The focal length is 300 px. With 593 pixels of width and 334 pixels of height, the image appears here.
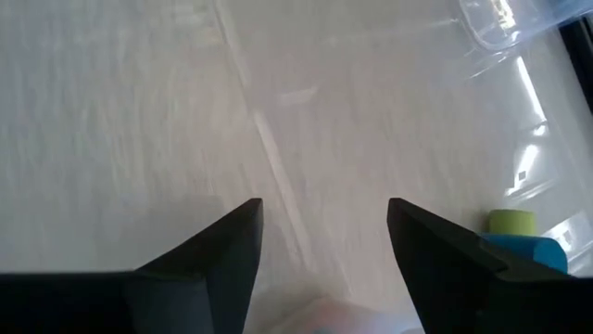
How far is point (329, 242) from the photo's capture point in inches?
8.01

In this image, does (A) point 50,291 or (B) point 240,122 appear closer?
(A) point 50,291

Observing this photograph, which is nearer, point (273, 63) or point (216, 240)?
point (216, 240)

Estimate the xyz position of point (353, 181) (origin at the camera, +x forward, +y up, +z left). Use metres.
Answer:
(0.217, -0.010, -0.041)

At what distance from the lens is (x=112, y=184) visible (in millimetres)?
169

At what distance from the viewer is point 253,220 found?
3.49 inches

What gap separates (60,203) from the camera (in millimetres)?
160

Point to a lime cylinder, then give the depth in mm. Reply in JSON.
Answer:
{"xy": [512, 221], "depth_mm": 229}

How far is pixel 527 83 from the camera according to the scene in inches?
11.65

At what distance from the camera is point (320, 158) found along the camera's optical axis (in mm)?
212

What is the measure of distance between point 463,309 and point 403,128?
18.9 centimetres

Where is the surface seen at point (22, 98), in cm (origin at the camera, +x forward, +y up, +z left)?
(16.2, 3.7, 14.8)

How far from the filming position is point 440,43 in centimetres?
26.8

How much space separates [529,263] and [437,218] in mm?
26

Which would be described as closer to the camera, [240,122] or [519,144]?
[240,122]

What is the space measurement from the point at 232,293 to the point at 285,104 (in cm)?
15.6

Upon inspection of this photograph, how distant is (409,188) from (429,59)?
0.382 feet

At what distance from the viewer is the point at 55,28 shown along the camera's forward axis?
0.567ft

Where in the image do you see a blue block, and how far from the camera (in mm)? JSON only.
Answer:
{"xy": [537, 250], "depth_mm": 181}
